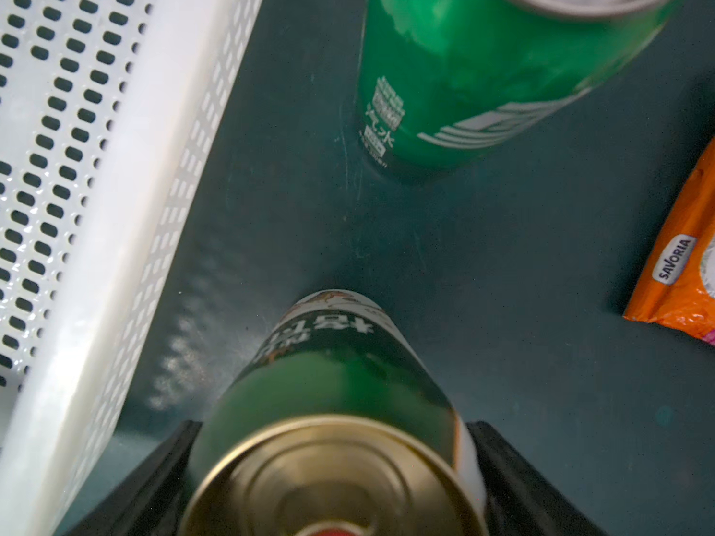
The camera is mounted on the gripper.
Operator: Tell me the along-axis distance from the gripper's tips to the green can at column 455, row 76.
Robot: 2.0 cm.
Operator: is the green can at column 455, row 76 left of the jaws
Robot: No.
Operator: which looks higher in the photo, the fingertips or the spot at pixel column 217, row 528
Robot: The fingertips.
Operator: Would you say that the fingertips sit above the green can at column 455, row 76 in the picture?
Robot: No.
